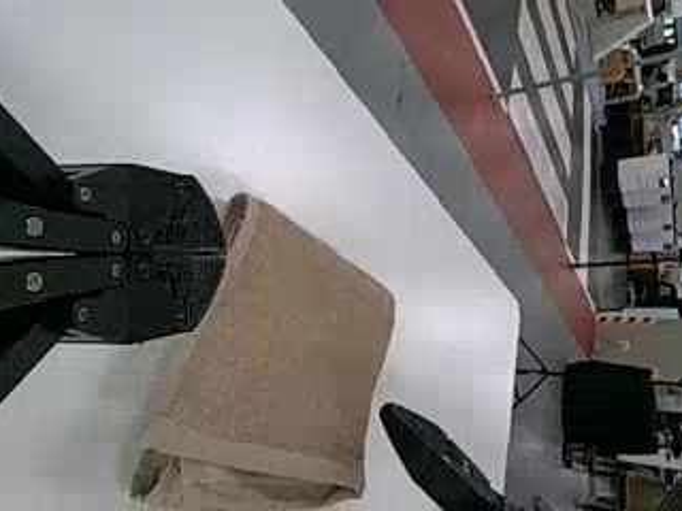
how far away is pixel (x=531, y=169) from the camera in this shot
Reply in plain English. 3.86 meters from the camera.
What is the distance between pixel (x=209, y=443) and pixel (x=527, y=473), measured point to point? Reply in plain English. It comes to 3.63 meters.
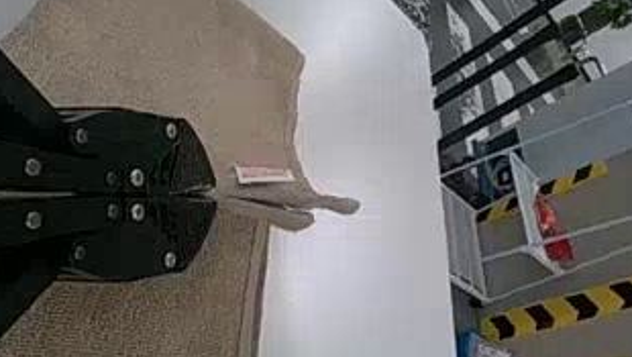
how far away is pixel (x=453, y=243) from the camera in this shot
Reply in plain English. 2.10 meters from the camera.
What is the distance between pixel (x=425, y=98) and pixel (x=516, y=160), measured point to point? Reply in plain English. It comes to 1.55 meters.
